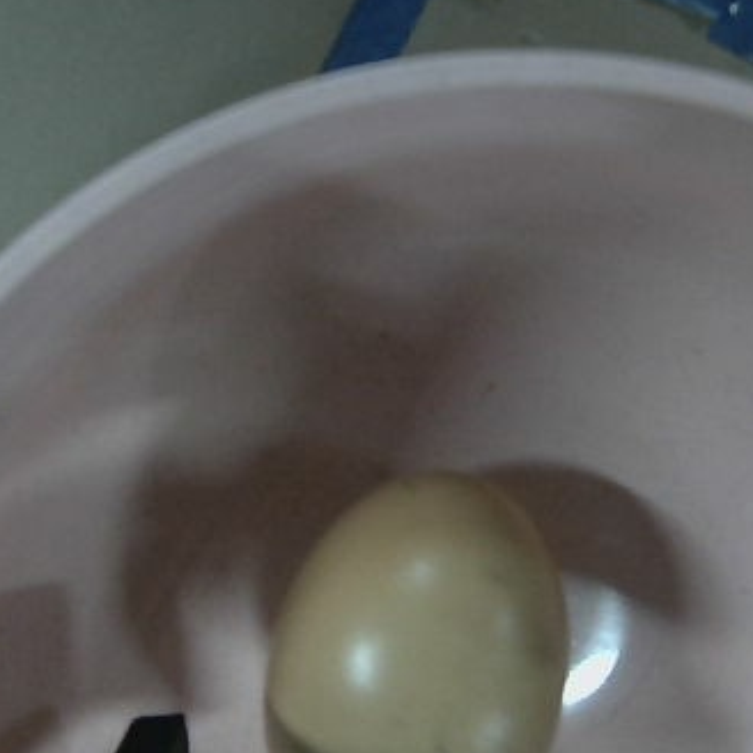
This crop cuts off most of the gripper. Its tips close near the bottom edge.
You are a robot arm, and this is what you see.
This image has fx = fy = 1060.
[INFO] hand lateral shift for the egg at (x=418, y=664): left: 0.5 in
